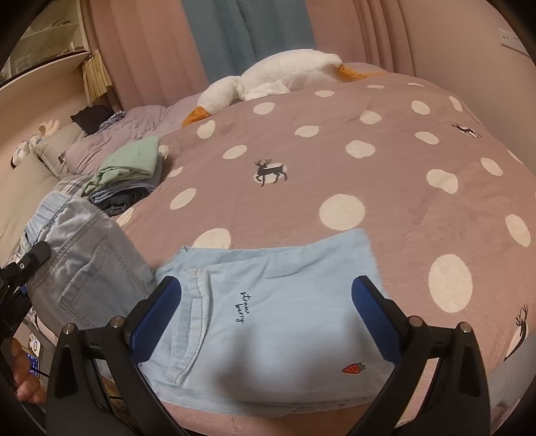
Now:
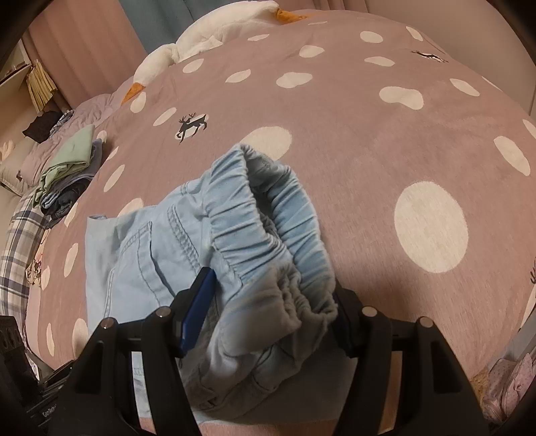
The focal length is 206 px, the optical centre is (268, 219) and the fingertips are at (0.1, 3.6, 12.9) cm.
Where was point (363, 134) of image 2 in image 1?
[414, 212]
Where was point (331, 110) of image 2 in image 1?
[392, 188]
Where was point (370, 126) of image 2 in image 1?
[419, 206]
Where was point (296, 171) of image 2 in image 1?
[369, 237]
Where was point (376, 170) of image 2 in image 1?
[421, 243]
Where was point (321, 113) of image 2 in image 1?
[385, 189]
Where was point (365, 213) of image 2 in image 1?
[412, 272]
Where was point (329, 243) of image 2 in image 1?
[390, 289]
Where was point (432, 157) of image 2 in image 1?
[457, 235]
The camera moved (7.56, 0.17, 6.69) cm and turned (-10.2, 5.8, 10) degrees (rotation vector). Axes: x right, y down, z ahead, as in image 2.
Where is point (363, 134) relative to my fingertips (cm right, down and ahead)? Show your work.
In image 1: (414, 212)
Lens distortion: too large to triangulate
Depth: about 17.9 cm
Right of the camera: about 9.6 cm
Down from the camera: about -8.5 cm
From the fingertips = (right, down, depth) - fingertips = (9.6, -8.5, 17.9) - (0.1, 3.6, 12.9) = (9.5, -12.1, 5.0) cm
Is that point where the fingertips would close? no
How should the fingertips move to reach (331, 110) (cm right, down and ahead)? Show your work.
In image 1: (392, 188)
Lens distortion: too large to triangulate
Depth: about 21.5 cm
Right of the camera: about 7.6 cm
Down from the camera: about -13.1 cm
From the fingertips = (right, down, depth) - fingertips = (7.6, -13.1, 21.5) - (0.1, 3.6, 12.9) = (7.5, -16.7, 8.6) cm
Is that point where the fingertips would close? no
